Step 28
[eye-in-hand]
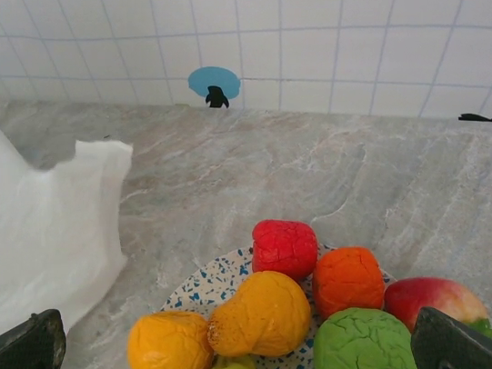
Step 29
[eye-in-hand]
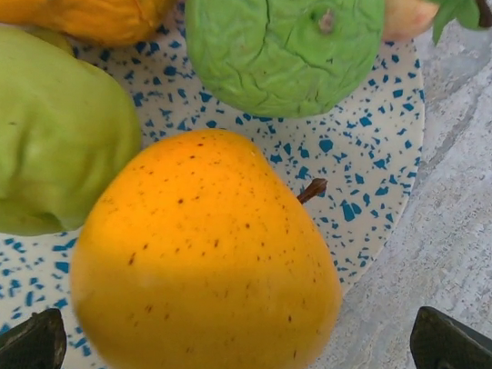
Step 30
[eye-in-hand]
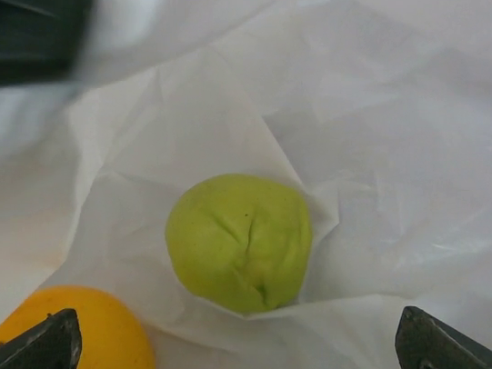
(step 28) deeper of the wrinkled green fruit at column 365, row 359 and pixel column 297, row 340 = Pixel column 297, row 340
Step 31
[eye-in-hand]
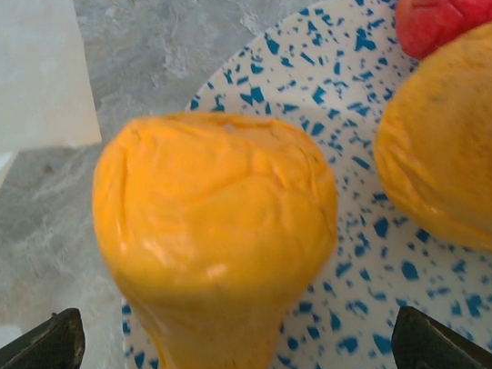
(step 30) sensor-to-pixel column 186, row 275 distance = 16.2 cm
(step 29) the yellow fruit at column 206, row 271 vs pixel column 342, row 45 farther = Pixel column 342, row 45
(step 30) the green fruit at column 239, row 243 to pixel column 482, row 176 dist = 15.1 cm
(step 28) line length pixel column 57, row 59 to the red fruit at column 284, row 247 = 55.8 cm
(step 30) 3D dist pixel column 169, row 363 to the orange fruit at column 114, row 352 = 5.3 cm
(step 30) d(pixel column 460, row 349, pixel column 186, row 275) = 11.6 cm
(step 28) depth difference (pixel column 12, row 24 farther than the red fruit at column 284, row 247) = 29.1 cm
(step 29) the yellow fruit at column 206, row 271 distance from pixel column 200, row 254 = 0.4 cm
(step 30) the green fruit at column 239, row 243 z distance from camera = 15.3 cm
